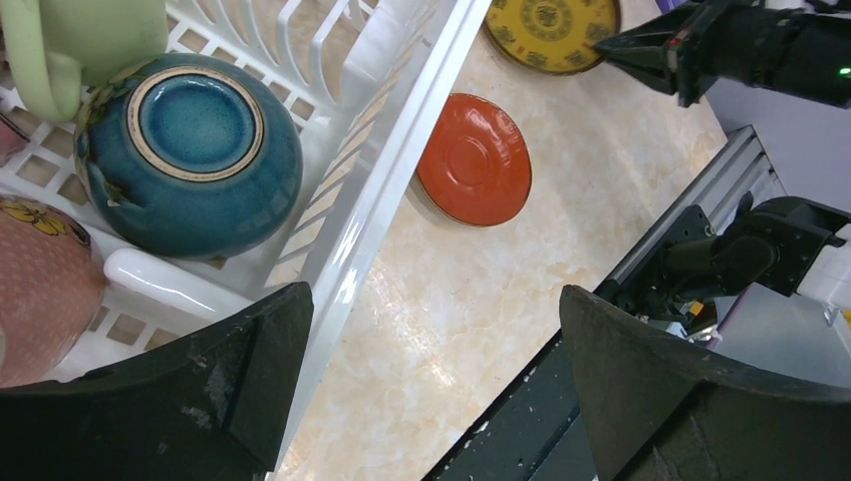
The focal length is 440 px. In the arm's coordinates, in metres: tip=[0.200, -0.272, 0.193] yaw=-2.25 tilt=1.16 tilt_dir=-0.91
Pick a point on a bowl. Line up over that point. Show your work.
Bowl: at (191, 150)
Going straight down, the gripper lands at: (316, 320)
Offset right in the image: about -0.085 m
Offset up in the image: about 0.077 m
Image right, in the arm's axes = (cos(yaw), sin(yaw)) = (cos(-2.25), sin(-2.25)) = (-0.628, -0.778)
Image up, in the arm's axes = (-sin(yaw), cos(yaw)) = (0.778, -0.628)
Move = offset right * image right + offset up * image up = -0.085 * (-0.628, -0.778) + 0.077 * (0.778, -0.628) = (0.113, 0.018) m
New position = tip + move = (0.200, -0.272) + (0.113, 0.018) = (0.313, -0.254) m
Length of the move = sqrt(0.113^2 + 0.018^2) = 0.114 m
Lined up before moving (within 0.02 m)? 0.114 >= 0.02, so no
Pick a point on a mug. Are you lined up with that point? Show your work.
Mug: at (80, 45)
Going straight down, the gripper lands at: (316, 320)
Offset right in the image: about -0.141 m
Offset up in the image: about 0.130 m
Image right, in the arm's axes = (cos(yaw), sin(yaw)) = (cos(-2.25), sin(-2.25)) = (-0.628, -0.778)
Image up, in the arm's axes = (-sin(yaw), cos(yaw)) = (0.778, -0.628)
Move = offset right * image right + offset up * image up = -0.141 * (-0.628, -0.778) + 0.130 * (0.778, -0.628) = (0.190, 0.028) m
New position = tip + move = (0.200, -0.272) + (0.190, 0.028) = (0.390, -0.244) m
Length of the move = sqrt(0.190^2 + 0.028^2) = 0.192 m
Lined up (within 0.02 m)? 0.192 >= 0.02, so no
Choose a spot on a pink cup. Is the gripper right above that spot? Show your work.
Pink cup: at (40, 291)
Going straight down, the gripper lands at: (316, 320)
Offset right in the image: about -0.121 m
Offset up in the image: about 0.002 m
Image right, in the arm's axes = (cos(yaw), sin(yaw)) = (cos(-2.25), sin(-2.25)) = (-0.628, -0.778)
Image up, in the arm's axes = (-sin(yaw), cos(yaw)) = (0.778, -0.628)
Move = offset right * image right + offset up * image up = -0.121 * (-0.628, -0.778) + 0.002 * (0.778, -0.628) = (0.078, 0.093) m
New position = tip + move = (0.200, -0.272) + (0.078, 0.093) = (0.278, -0.179) m
Length of the move = sqrt(0.078^2 + 0.093^2) = 0.121 m
Lined up (within 0.02 m)? 0.121 >= 0.02, so no
